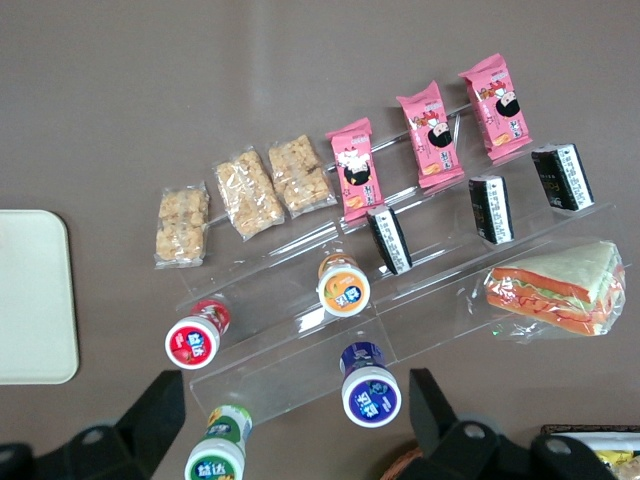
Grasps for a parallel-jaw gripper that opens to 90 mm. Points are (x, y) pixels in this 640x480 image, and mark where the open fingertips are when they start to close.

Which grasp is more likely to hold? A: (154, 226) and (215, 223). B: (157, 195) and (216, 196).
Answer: A

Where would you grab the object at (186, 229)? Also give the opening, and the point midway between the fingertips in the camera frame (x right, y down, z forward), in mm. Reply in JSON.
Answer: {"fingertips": [[154, 226], [214, 227]], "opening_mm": 84, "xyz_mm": [-196, -20, 539]}

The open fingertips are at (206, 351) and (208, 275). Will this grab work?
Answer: No

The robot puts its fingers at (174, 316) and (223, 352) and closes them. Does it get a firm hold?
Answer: Yes

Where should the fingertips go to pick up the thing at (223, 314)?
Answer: [[172, 314], [226, 353]]

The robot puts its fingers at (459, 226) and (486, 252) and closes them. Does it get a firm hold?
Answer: No

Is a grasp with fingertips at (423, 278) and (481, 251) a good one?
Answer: No

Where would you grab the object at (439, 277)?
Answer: [[438, 254], [446, 284]]

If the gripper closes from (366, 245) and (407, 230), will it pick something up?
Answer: Yes

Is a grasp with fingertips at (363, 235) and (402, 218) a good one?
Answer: Yes

